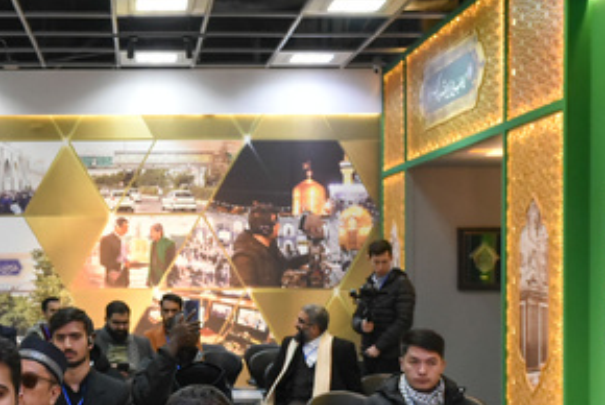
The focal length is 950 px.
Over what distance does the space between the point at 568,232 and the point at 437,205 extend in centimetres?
409

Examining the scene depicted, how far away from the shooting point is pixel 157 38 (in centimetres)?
1003

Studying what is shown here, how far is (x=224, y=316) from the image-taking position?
11391 millimetres

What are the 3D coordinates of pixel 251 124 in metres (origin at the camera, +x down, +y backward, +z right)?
(-0.93, -11.59, -0.63)

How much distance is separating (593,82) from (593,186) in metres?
0.69

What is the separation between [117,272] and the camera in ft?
37.2

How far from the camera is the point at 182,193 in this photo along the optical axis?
1146 cm

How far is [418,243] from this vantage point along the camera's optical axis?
10.6 metres

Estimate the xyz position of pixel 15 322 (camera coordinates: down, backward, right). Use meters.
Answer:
(1.44, -11.09, -3.45)

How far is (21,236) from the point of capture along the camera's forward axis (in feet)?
36.9

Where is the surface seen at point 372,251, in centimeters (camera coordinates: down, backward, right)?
(43, -839, 59)

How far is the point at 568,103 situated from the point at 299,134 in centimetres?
538

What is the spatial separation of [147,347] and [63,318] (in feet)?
12.6

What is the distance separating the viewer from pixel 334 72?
464 inches

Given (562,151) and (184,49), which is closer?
(562,151)

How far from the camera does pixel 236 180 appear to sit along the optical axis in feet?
37.8

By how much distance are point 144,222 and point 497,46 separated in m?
5.04

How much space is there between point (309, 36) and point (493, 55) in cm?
250

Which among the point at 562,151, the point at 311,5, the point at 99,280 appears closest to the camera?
the point at 562,151

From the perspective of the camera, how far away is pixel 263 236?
1154 cm

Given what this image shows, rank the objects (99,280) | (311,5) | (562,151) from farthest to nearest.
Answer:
(99,280) → (311,5) → (562,151)

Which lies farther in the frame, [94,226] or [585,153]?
[94,226]

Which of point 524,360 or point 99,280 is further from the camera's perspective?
point 99,280
